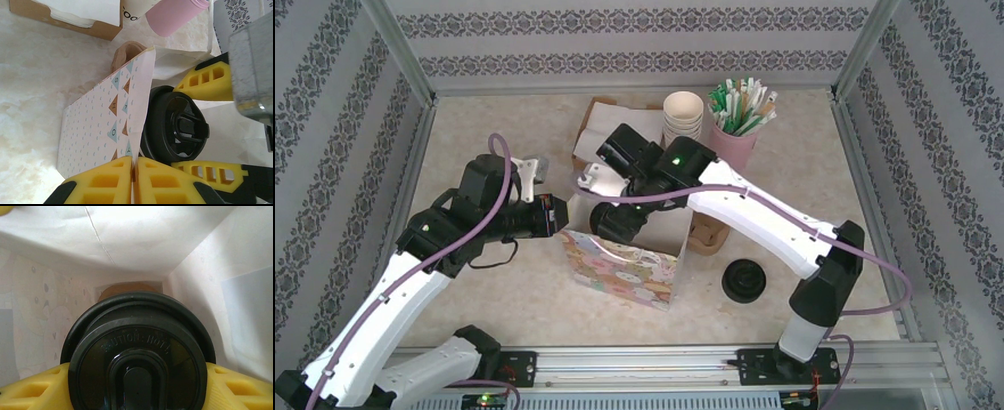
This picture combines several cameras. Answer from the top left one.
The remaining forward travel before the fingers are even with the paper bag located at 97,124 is 6 centimetres.
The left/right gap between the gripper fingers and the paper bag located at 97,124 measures 4 centimetres to the left.
